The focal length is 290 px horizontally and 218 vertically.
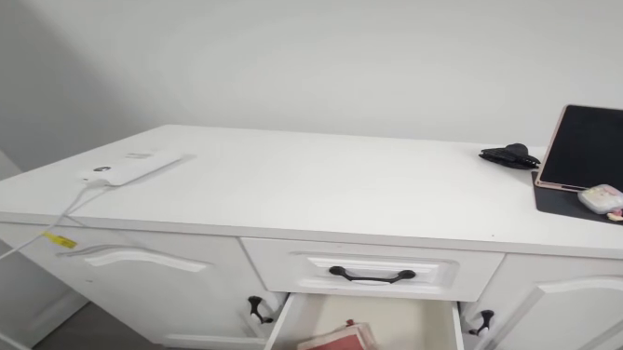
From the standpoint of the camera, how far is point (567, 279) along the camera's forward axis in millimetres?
354

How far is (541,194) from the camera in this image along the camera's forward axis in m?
0.422

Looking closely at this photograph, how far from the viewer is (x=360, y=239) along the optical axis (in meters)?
0.390

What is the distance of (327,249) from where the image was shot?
42.9 cm

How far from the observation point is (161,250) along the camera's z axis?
1.752 ft

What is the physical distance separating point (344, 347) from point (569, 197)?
0.575 meters

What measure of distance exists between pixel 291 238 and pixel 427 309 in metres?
0.451

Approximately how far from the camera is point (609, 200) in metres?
0.335

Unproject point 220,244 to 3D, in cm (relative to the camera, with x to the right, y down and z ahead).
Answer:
(-13.3, 14.3, 48.4)

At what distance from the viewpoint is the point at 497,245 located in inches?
12.96

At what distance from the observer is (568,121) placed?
422 millimetres

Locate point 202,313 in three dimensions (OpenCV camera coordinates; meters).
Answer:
(-0.244, 0.421, 0.701)

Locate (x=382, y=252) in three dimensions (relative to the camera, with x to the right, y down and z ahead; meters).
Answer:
(0.100, 0.150, 0.401)

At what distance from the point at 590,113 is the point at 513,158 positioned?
16.3 centimetres

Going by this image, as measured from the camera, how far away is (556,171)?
43.1cm
